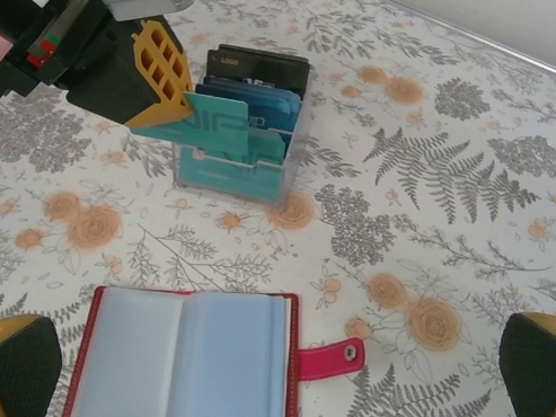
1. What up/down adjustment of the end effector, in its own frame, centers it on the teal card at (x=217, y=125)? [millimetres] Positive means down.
32
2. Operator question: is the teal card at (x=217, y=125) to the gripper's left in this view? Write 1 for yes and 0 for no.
1
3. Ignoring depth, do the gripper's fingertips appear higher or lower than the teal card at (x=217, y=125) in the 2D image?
lower
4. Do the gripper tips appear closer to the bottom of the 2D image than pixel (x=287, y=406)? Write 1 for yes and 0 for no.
0
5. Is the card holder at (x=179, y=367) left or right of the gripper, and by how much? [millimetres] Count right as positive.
-69
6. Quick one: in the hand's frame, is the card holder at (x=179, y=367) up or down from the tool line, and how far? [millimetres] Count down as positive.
188
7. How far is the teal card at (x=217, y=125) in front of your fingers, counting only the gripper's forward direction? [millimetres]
217
